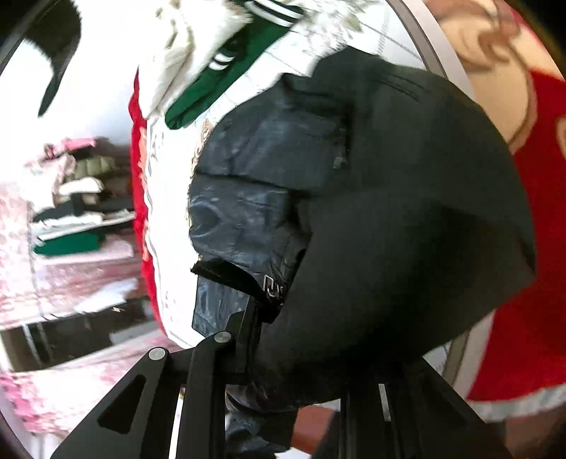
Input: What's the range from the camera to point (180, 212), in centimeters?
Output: The depth is 52.0 cm.
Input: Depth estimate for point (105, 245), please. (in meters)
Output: It's 1.611 m away.
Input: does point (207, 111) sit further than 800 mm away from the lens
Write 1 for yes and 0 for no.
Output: 0
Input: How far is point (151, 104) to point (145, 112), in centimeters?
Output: That's roughly 3.9 cm.
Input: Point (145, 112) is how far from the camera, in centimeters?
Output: 36.0 cm from the camera.
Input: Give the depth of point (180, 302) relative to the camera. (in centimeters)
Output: About 63.7 cm.
